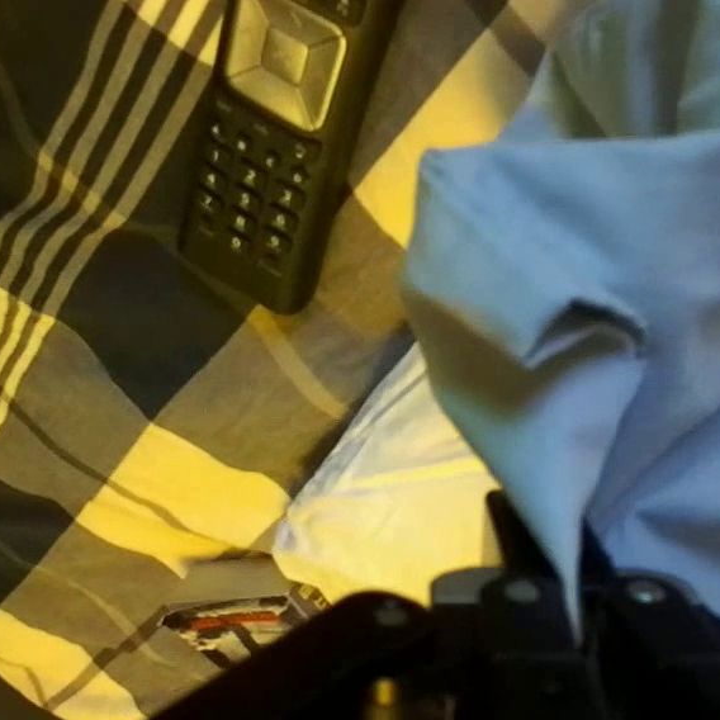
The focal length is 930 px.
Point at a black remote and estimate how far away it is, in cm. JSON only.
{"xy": [304, 46], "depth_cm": 26.4}
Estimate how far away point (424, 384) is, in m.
0.309
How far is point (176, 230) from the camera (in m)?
0.350
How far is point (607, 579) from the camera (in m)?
0.134
